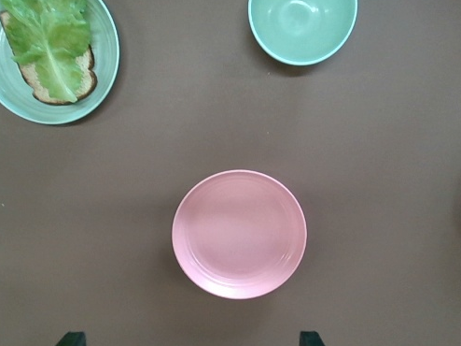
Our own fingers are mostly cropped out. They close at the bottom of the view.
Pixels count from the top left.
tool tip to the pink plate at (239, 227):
39.2 centimeters
